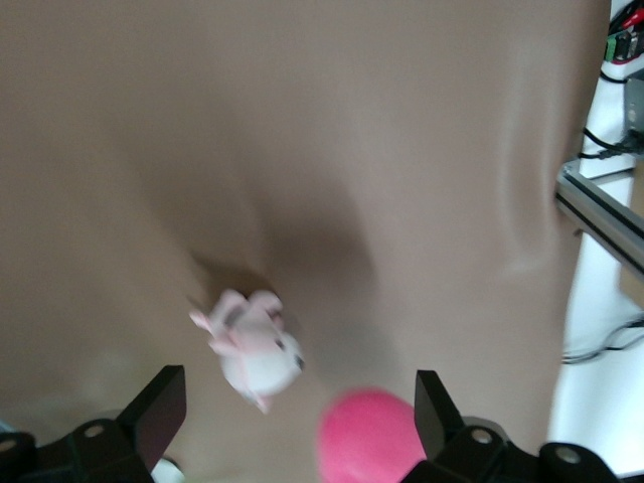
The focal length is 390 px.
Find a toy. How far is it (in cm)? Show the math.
Pixel: (260, 357)
Opposite edges: (221, 366), (283, 330)
Size in the image = √((283 − 221)² + (366 − 330)²) = 72 px
Physical size ≈ 10.3 cm
Distance = focal length × physical size / size in the image = 390 × 10.3 / 72 = 55.8 cm
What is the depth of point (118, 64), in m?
0.428
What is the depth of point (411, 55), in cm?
44.2
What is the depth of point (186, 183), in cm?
52.0
